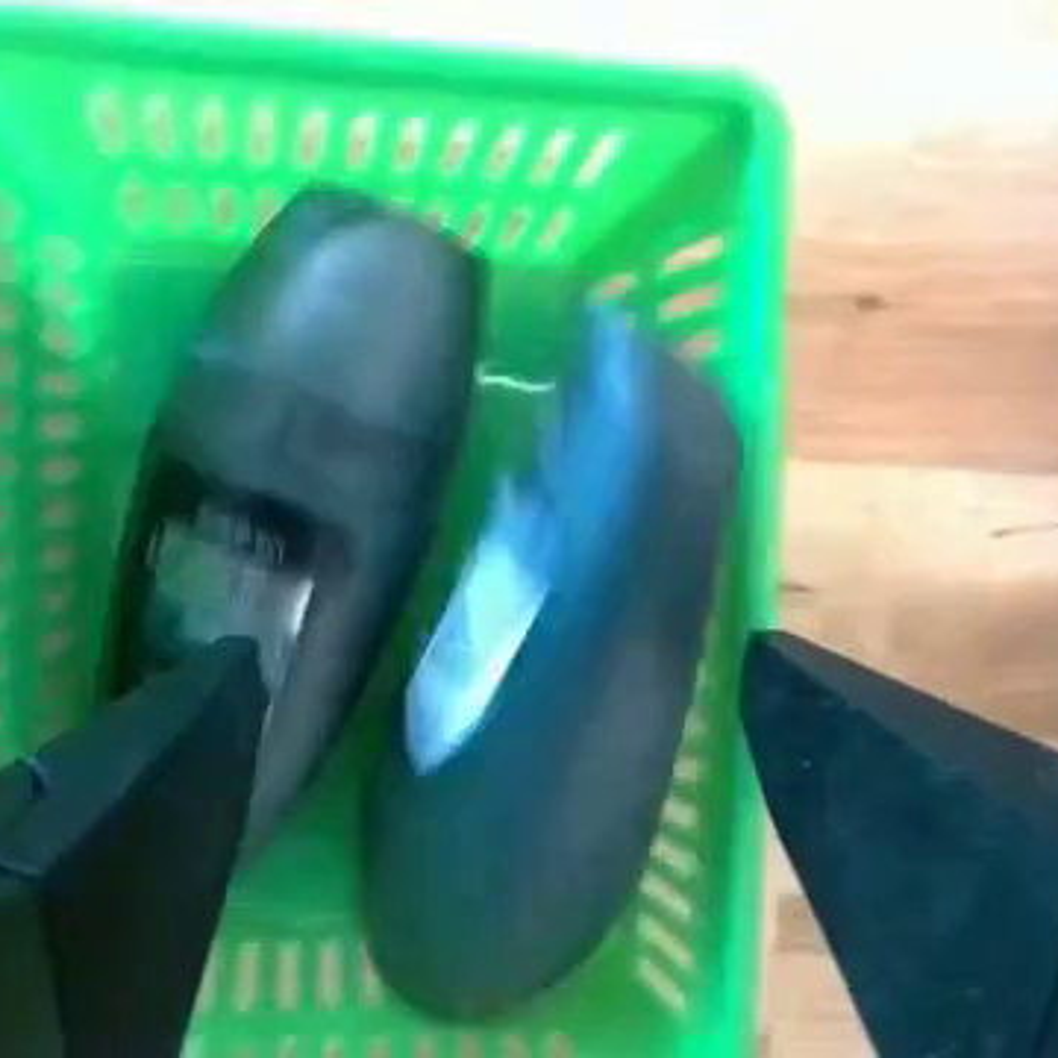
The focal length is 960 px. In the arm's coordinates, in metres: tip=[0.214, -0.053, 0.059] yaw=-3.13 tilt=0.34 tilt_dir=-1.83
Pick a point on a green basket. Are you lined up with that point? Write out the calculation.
Green basket: pixel (107, 142)
Going straight down, the gripper lands at: (526, 690)
Offset right in the picture ≈ -0.055 m
Offset up in the picture ≈ 0.072 m
Picture right, in the arm's axes = (cos(yaw), sin(yaw)) = (cos(-3.13), sin(-3.13)) = (-1.000, -0.012)
Picture up, in the arm's axes = (-sin(yaw), cos(yaw)) = (0.012, -1.000)
Move = offset right × picture right + offset up × picture up = -0.055 × (-1.000, -0.012) + 0.072 × (0.012, -1.000) = (0.056, -0.071) m
Target = tip + move = (0.214, -0.053) + (0.056, -0.071) = (0.270, -0.124) m
Distance to move = √(0.056² + (-0.071)²) = 0.090 m
Lined up (within 0.02 m)? 0.090 ≥ 0.02, so no
